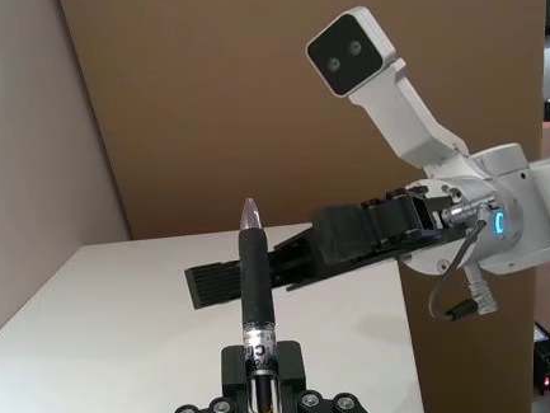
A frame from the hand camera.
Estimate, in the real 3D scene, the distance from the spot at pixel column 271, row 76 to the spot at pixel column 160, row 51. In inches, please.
6.8

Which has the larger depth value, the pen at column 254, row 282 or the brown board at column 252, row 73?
brown board

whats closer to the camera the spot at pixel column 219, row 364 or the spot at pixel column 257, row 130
spot at pixel column 219, row 364

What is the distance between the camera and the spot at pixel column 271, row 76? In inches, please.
28.7

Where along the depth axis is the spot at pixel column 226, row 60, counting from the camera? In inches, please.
28.7

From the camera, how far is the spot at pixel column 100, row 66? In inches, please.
30.2

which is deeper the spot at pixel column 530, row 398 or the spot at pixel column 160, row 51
spot at pixel column 530, row 398

